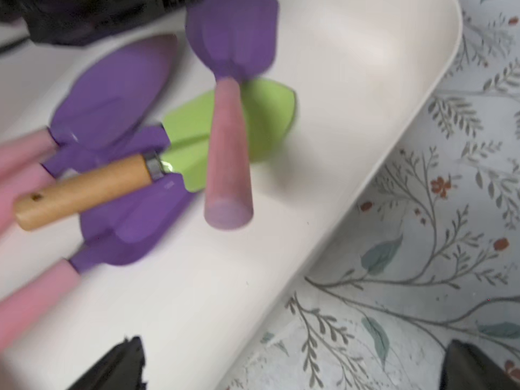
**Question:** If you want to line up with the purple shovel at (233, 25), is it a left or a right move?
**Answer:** Left, that's it.

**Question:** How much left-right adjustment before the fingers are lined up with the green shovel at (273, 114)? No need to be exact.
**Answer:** About 2 cm left, I think.

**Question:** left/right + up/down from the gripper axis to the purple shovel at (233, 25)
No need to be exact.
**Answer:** Shift 5 cm left and 5 cm up.

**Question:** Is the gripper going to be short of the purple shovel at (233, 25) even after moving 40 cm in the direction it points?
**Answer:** No.

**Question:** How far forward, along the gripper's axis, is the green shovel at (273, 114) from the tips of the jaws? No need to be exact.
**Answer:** 19 cm or so.

